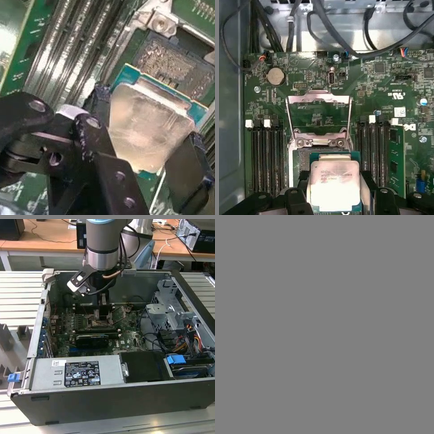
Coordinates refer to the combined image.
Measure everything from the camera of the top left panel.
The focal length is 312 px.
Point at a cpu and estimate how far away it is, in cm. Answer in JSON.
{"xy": [150, 124], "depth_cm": 14.5}
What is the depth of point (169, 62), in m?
0.181
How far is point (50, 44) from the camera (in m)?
0.177
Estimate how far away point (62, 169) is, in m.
0.108
